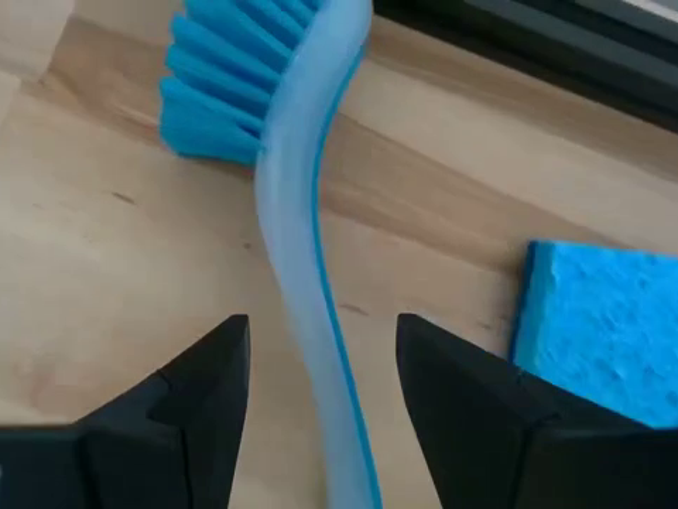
To move the blue brush seen at x=263, y=54 onto the spot of the blue sponge seen at x=625, y=338 by the shortest path, which way does it go in the image, right or left?
=> right
Which side of the blue sponge seen at x=625, y=338, left or right in the camera view, faces away from the blue brush seen at x=263, y=54?
=> right
After turning the picture upside down, would the blue sponge seen at x=625, y=338 end up nearer the bottom edge than the blue brush seen at x=263, y=54?
=> no
